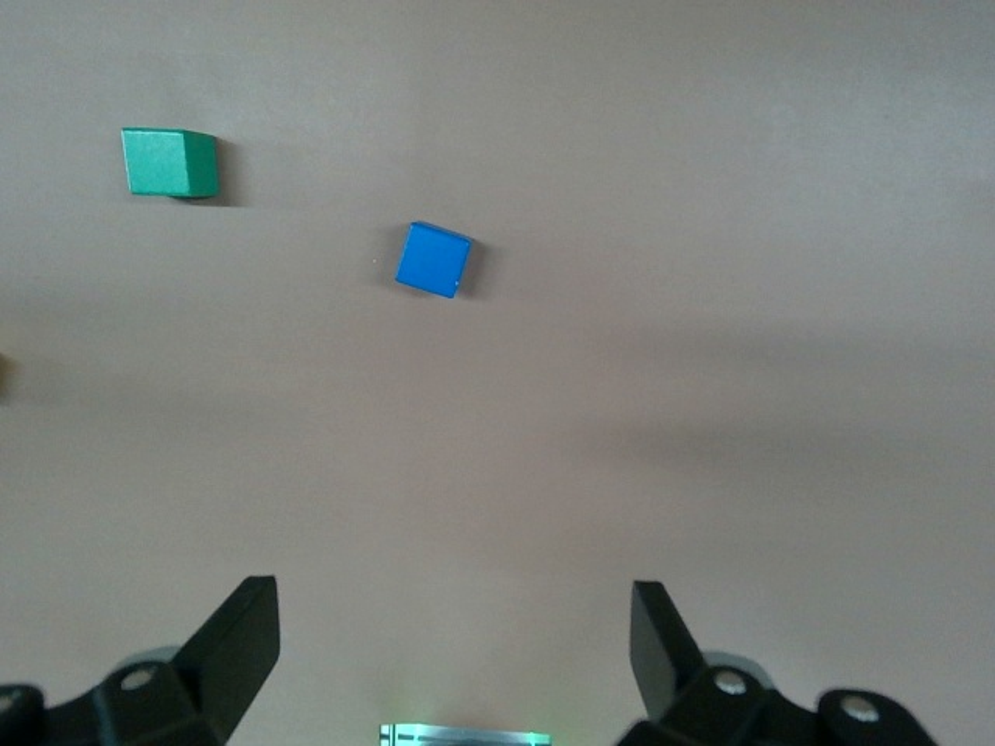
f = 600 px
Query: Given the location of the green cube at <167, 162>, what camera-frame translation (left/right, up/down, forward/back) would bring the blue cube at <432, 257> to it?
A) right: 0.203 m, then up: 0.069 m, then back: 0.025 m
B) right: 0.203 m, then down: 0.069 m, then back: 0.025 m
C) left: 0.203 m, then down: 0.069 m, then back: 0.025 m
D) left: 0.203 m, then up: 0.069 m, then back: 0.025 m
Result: D)
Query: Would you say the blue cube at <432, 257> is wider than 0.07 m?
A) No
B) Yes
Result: A)
